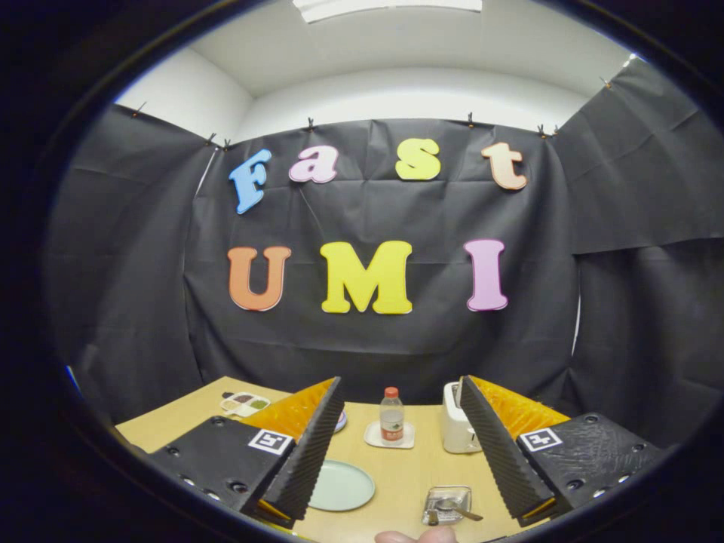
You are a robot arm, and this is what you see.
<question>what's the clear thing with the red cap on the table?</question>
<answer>it's a plastic bottle with a label on it.</answer>
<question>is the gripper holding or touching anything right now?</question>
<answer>no, its jaws are open with nothing held between them.</answer>
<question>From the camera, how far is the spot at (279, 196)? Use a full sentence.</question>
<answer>Measured from the camera, the spot at (279, 196) is 104.0 cm away.</answer>
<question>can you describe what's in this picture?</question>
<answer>a fisheye view of a gripper's two jaws over a wooden table with a few kitchen items, in front of black curtains with colourful letters spelling "fast umi".</answer>
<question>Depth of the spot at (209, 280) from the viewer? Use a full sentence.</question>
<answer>The range from the camera to the spot at (209, 280) is 104.1 cm.</answer>
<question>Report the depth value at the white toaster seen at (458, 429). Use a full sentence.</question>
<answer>The scene depth at the white toaster seen at (458, 429) is 37.2 cm.</answer>
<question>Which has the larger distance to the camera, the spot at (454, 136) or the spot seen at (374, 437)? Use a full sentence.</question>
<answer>Comparing the spot seen at (374, 437) and the spot at (454, 136), the more distant object is the spot at (454, 136).</answer>
